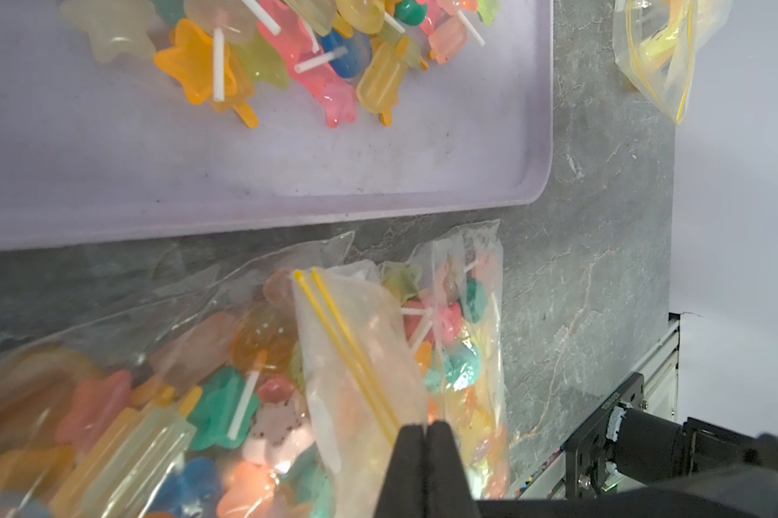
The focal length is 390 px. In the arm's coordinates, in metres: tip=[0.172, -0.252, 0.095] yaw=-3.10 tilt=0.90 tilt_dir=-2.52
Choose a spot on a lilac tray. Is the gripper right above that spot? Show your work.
Lilac tray: pixel (16, 146)
Where the gripper would land: (300, 383)
Offset right in the image ≈ -0.065 m
Offset up in the image ≈ 0.069 m
Image right, in the arm's axes = (cos(yaw), sin(yaw)) = (cos(-3.10), sin(-3.10)) = (-0.999, -0.042)
Image up, in the arm's axes = (-sin(yaw), cos(yaw)) = (0.042, -0.999)
Move = offset right × image right + offset up × image up = -0.065 × (-0.999, -0.042) + 0.069 × (0.042, -0.999) = (0.068, -0.066) m
Target = tip + move = (0.172, -0.252) + (0.068, -0.066) = (0.240, -0.318) m
Distance to move = √(0.068² + (-0.066)²) = 0.095 m
Lined up (within 0.02 m)? 0.095 ≥ 0.02, so no
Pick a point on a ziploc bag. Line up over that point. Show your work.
Ziploc bag: pixel (671, 1)
Where the gripper would land: (300, 383)
Offset right in the image ≈ 0.350 m
Offset up in the image ≈ 0.232 m
Image right, in the arm's axes = (cos(yaw), sin(yaw)) = (cos(-3.10), sin(-3.10)) = (-0.999, -0.042)
Image up, in the arm's axes = (-sin(yaw), cos(yaw)) = (0.042, -0.999)
Move = offset right × image right + offset up × image up = 0.350 × (-0.999, -0.042) + 0.232 × (0.042, -0.999) = (-0.340, -0.246) m
Target = tip + move = (0.172, -0.252) + (-0.340, -0.246) = (-0.168, -0.498) m
Distance to move = √((-0.340)² + (-0.246)²) = 0.420 m
Lined up already (within 0.02 m)? 0.420 ≥ 0.02, so no
